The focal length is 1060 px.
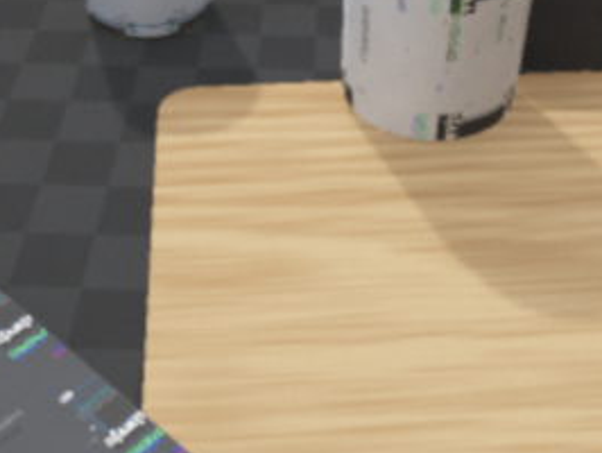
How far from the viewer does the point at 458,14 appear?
1.385ft

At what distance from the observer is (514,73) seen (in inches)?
18.47

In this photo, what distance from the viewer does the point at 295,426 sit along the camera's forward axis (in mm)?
372

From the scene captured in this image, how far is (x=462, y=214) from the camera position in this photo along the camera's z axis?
1.462 ft
